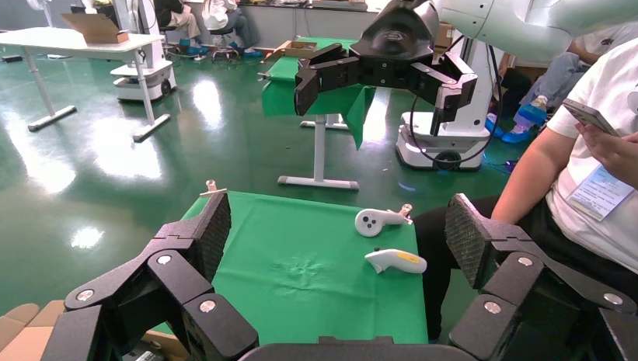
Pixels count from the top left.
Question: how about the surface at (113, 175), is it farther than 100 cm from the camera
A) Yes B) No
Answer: A) Yes

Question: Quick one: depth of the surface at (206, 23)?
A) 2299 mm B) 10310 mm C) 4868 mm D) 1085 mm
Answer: C) 4868 mm

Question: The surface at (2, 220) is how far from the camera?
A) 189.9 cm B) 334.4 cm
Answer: A) 189.9 cm

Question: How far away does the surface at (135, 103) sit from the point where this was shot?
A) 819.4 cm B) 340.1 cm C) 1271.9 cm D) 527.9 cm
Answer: B) 340.1 cm

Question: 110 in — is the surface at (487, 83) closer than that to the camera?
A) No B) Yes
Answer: B) Yes

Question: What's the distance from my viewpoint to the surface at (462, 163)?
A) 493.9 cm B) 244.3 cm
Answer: B) 244.3 cm

